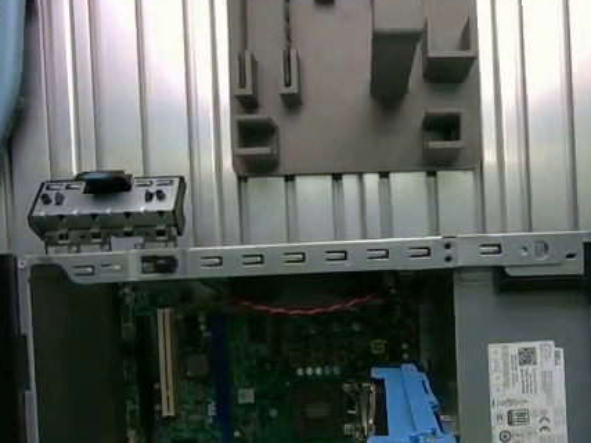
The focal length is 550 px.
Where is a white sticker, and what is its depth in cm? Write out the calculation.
Position in the image: (526, 371)
Edge pixels: (492, 412), (565, 408)
Size in the image = √((565 − 492)² + (412 − 408)²) = 73 px
Physical size ≈ 4.1 cm
Distance from the camera = focal length × physical size / size in the image = 550 × 4.1 / 73 = 30.9 cm
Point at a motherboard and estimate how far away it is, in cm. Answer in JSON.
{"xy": [247, 403], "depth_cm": 44.8}
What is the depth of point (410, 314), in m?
0.45
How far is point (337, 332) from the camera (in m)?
0.45
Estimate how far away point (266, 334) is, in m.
0.45
